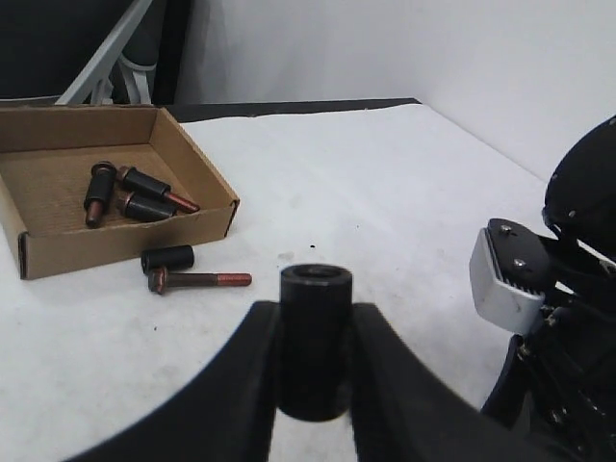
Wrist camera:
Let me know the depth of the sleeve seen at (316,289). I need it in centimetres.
10.6 centimetres
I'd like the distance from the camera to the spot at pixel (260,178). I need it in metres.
0.494 metres
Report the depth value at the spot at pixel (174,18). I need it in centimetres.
134.1 centimetres
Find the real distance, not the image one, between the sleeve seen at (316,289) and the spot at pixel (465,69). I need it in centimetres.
76.7 centimetres
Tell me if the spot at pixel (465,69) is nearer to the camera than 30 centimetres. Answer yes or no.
no
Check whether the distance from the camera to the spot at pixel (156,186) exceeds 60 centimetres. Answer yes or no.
no
